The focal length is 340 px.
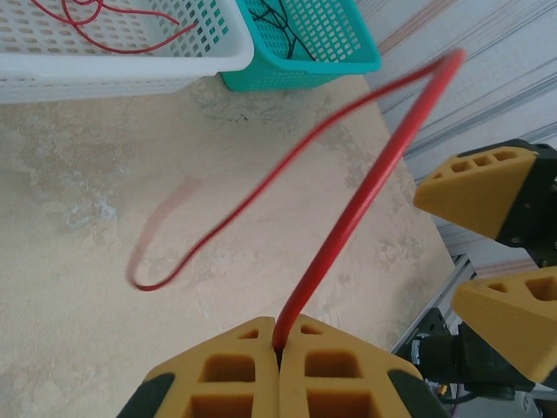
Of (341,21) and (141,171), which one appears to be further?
(341,21)

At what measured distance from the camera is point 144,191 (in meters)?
0.331

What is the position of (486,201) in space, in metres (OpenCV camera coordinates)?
(0.124, -0.003, 0.198)

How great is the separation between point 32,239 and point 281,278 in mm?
248

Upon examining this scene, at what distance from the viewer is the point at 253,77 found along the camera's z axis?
15.97 inches

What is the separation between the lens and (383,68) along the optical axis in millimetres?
736

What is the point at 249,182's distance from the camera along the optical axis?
0.416 m

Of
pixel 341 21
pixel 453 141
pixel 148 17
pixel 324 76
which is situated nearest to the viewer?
pixel 148 17

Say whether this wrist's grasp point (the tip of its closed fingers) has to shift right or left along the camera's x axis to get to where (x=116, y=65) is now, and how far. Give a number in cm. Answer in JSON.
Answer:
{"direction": "left", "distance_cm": 11.2}

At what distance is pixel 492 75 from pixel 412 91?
0.146 metres

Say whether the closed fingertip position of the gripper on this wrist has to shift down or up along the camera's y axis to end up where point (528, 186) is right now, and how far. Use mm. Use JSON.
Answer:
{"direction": "up", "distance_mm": 46}

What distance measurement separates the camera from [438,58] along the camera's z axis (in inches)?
26.03

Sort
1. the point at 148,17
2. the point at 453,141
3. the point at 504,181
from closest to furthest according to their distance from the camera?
the point at 504,181
the point at 148,17
the point at 453,141

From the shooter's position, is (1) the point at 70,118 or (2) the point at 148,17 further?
(2) the point at 148,17

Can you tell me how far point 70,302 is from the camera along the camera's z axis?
0.264m

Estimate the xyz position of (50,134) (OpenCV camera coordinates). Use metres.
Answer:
(-0.197, -0.063, 0.295)

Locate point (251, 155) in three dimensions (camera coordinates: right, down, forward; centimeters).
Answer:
(-3.0, -6.5, 43.3)

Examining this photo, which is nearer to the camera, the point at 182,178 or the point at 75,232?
the point at 75,232

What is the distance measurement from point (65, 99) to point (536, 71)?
2.293ft

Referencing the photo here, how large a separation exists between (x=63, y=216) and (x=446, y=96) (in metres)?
0.686

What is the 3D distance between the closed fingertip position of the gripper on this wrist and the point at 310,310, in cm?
33.3

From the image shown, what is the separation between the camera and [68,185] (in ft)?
0.953

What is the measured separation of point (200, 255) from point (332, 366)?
0.288 metres

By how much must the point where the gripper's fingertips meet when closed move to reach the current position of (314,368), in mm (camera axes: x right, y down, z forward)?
(8, 0, -22)

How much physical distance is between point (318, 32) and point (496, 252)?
553 mm

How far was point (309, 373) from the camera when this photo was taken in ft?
0.234

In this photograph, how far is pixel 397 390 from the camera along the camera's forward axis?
5.6 cm
